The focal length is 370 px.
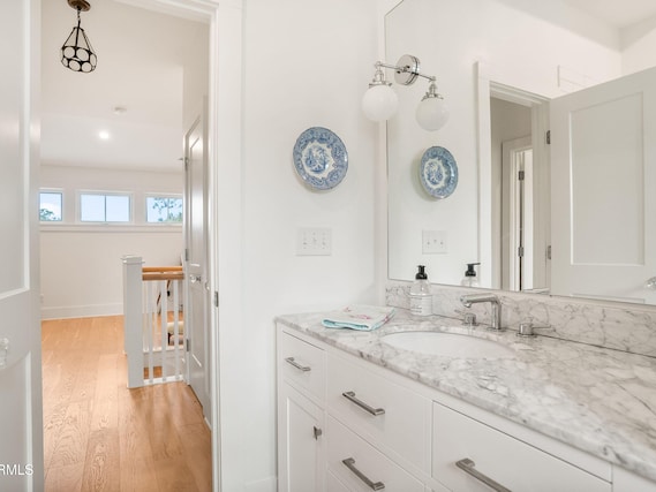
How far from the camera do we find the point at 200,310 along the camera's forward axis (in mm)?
2519

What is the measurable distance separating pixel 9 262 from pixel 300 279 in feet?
3.21

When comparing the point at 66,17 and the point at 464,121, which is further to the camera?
the point at 66,17

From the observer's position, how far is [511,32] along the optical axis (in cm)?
134

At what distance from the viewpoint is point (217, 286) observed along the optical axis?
4.75 ft

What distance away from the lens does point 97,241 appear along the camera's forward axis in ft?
18.9

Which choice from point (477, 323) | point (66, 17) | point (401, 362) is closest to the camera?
point (401, 362)

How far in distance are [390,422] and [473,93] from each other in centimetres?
124

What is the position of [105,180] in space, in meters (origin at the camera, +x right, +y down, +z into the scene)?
(-3.58, -1.06, 5.84)

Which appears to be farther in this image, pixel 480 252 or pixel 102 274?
pixel 102 274

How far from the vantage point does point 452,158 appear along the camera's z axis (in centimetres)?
157

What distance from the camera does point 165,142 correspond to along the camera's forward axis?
181 inches

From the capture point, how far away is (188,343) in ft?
9.54

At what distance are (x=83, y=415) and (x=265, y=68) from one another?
2.44 m

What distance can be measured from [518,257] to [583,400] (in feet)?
2.30

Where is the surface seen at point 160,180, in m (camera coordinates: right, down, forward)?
(-2.87, -1.13, 6.27)

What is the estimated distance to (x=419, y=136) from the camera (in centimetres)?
168

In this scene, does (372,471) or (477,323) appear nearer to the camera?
(372,471)

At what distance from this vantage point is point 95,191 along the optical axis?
5784 millimetres

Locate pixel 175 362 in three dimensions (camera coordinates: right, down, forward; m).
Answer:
(-1.28, 0.98, 3.07)

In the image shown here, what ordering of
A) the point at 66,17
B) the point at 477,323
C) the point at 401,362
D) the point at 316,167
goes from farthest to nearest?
the point at 66,17
the point at 316,167
the point at 477,323
the point at 401,362

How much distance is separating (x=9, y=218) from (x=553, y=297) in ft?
5.11

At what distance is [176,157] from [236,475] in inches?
188
